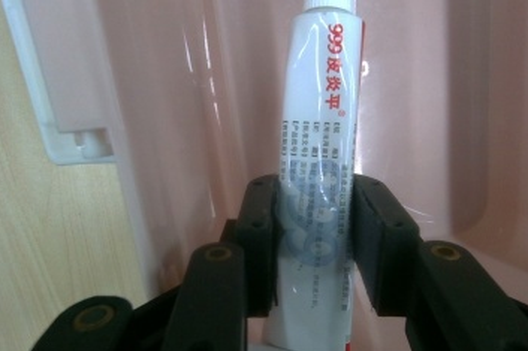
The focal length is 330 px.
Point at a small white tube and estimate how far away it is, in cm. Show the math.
Location: (308, 323)
Edge pixels: (280, 176), (352, 179)
Size in pixels = √((352 - 280)² + (179 - 176)²) = 72 px
Physical size ≈ 1.7 cm
Distance = focal length × physical size / size in pixels = 330 × 1.7 / 72 = 7.8 cm
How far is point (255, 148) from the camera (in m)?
0.185
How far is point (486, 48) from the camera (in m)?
0.166
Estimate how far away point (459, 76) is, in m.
0.177
